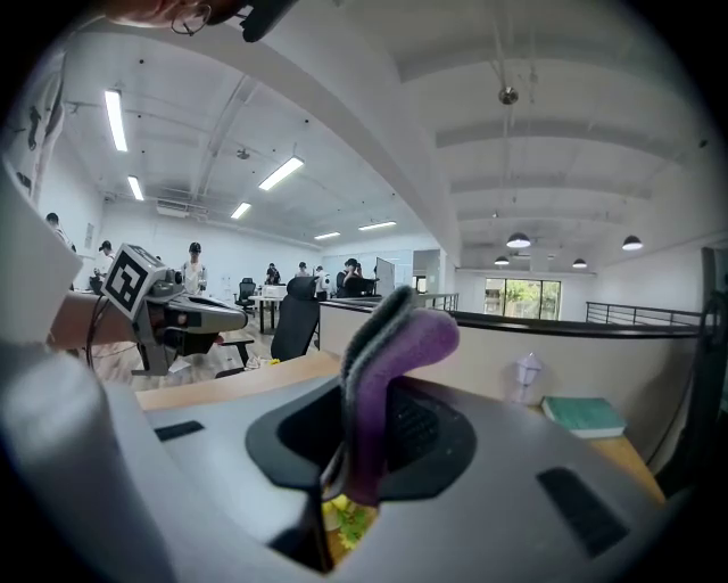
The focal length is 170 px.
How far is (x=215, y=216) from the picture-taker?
381.5cm

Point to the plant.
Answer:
(344, 523)

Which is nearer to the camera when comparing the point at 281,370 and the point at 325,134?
the point at 281,370

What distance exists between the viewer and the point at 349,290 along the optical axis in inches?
58.51

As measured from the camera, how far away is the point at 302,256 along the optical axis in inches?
217.92

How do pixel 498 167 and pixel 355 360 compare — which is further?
pixel 498 167

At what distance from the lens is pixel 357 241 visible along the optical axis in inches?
216.43

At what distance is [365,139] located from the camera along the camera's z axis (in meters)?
1.035

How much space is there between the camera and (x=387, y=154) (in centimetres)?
118.9

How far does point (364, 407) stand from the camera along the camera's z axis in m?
0.076

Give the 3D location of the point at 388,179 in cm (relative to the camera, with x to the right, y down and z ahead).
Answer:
(24.7, -107.7, 153.7)

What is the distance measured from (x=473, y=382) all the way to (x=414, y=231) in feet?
16.543

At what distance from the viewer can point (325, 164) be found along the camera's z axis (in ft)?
9.768

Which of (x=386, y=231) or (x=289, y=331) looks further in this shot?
(x=386, y=231)

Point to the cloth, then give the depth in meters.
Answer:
(393, 364), 0.077 meters

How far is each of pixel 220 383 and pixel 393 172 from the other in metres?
1.880

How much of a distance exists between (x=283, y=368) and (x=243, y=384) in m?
0.177

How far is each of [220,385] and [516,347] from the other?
0.940 metres

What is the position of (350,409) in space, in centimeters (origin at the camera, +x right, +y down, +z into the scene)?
(-0.7, 6.3, 7.7)
